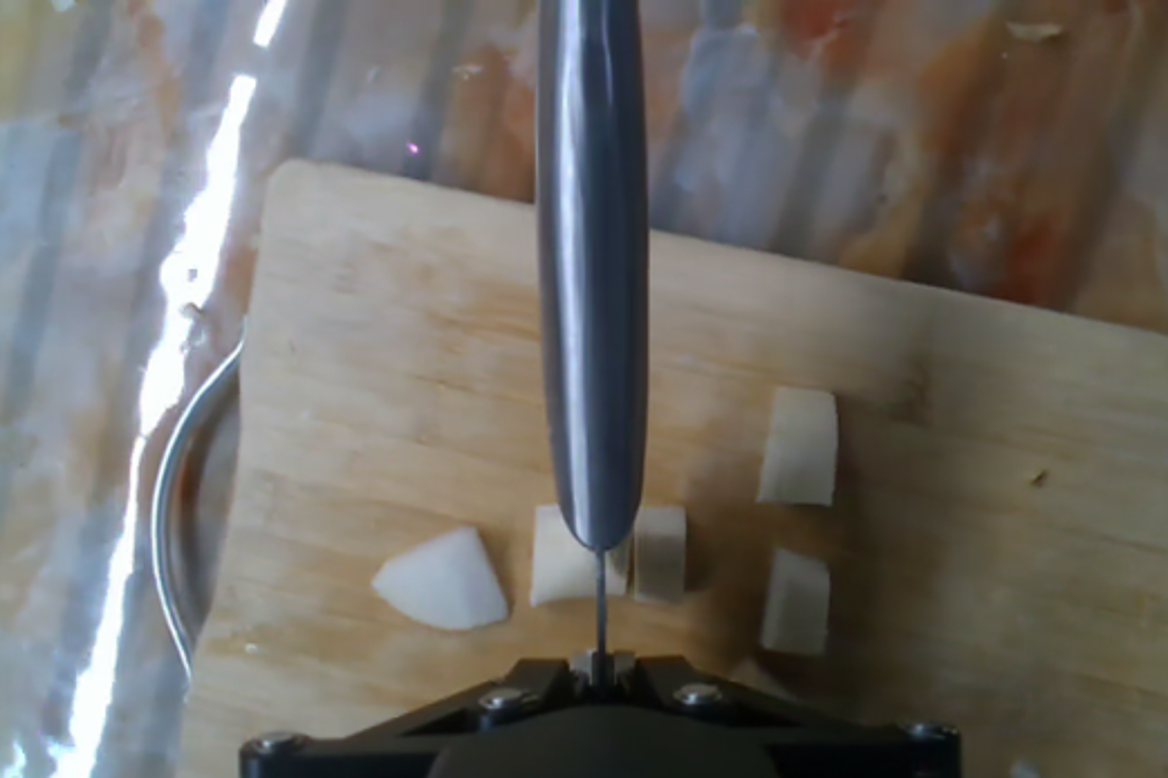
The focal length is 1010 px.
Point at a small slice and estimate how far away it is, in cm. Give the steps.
Location: (438, 581)
Endpoints: (397, 607), (491, 569)
Size in the image = sqrt((491 - 397)^2 + (607 - 569)^2) = 101 px
Physical size ≈ 3.3 cm
Depth = focal length * physical size / size in the image = 1010 * 3.3 / 101 = 33.0 cm
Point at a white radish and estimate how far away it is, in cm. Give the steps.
Location: (796, 606)
Endpoints: (791, 653), (803, 557)
Size in the image = sqrt((803 - 791)^2 + (653 - 557)^2) = 97 px
Physical size ≈ 2.7 cm
Depth = focal length * physical size / size in the image = 1010 * 2.7 / 97 = 28.1 cm
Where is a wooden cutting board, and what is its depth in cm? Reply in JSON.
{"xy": [1070, 536], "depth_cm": 28.5}
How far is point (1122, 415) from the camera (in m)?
0.280
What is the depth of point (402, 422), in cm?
31.3
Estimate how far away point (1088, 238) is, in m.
0.294
